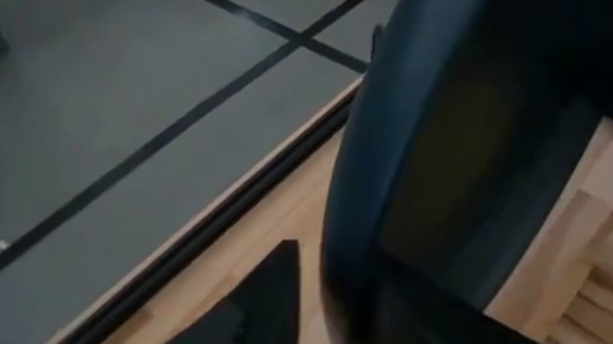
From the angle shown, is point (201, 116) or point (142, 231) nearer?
point (142, 231)

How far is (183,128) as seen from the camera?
1855mm

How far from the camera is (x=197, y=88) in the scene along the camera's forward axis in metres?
2.011

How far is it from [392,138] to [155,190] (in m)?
1.658

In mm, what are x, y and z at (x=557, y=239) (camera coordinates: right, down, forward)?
(239, 65, 442)

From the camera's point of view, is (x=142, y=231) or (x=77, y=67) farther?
(x=77, y=67)

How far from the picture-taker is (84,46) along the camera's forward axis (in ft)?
7.567

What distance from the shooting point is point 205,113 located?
1.897 metres

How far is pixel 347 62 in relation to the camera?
207.5 cm

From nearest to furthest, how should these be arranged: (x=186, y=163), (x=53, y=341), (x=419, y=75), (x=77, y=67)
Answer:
(x=419, y=75) → (x=53, y=341) → (x=186, y=163) → (x=77, y=67)

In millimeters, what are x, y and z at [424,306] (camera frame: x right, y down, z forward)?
(18, 21, 72)

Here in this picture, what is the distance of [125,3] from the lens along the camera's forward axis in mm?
2561

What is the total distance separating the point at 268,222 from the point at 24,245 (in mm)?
1403

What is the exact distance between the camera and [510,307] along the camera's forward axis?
1.323 ft

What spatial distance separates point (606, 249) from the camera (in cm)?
42.1

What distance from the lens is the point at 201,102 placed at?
1945 millimetres

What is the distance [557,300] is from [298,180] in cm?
27.5

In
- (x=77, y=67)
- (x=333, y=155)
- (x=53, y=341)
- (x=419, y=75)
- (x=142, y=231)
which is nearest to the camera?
(x=419, y=75)

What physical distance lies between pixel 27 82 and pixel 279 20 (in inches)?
49.50

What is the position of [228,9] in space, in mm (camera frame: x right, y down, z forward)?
(-415, -862, 2438)

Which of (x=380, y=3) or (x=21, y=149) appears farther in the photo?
(x=380, y=3)

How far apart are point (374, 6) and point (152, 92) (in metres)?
1.190

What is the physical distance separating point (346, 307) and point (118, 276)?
1484 mm
